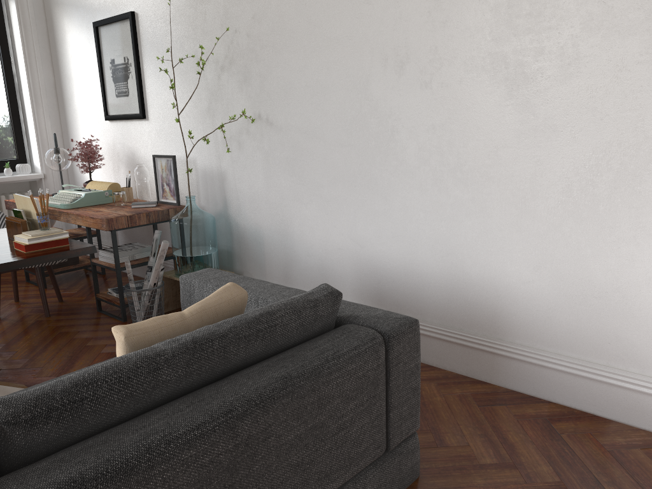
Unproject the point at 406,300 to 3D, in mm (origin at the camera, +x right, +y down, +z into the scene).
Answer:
(454, 245, 3183)

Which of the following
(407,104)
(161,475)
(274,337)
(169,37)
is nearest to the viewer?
(161,475)

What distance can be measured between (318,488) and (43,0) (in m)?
5.50

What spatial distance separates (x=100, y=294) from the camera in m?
4.16

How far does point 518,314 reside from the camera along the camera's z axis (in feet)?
9.01

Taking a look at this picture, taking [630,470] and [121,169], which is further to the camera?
[121,169]

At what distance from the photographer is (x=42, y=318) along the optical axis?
13.5ft

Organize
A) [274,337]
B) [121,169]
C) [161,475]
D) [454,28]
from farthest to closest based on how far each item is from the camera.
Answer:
[121,169], [454,28], [274,337], [161,475]

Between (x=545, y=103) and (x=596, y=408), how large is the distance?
139cm

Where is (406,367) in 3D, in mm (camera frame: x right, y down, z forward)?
(283, 387, 1982)

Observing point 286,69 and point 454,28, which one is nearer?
point 454,28

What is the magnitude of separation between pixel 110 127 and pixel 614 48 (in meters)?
4.13

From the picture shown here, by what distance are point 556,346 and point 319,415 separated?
1.48 metres

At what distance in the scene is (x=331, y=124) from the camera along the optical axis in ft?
10.8

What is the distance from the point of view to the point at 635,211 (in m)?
2.31

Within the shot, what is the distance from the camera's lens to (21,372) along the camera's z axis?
10.5 ft

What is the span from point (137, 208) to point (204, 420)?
3066mm

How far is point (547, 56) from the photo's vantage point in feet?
7.92

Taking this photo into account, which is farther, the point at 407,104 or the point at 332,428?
the point at 407,104

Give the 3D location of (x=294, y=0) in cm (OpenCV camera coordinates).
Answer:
(-18, -150, 329)

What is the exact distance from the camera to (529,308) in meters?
2.70

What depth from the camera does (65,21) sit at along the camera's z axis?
516 centimetres

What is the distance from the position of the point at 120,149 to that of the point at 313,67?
242cm
